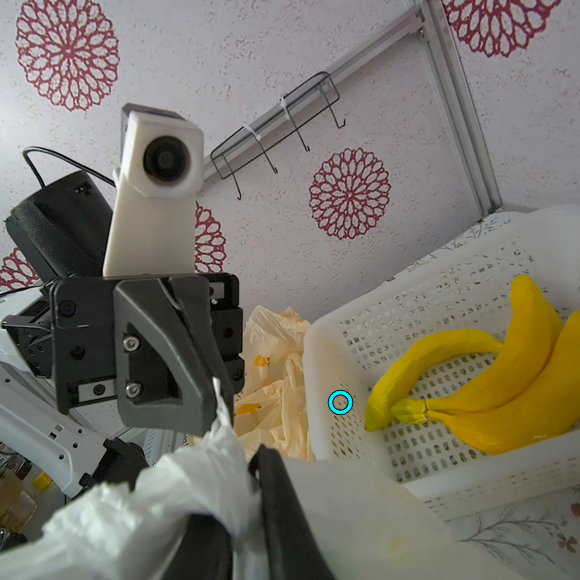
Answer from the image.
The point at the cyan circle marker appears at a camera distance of sixteen inches.
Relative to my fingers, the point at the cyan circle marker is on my right.
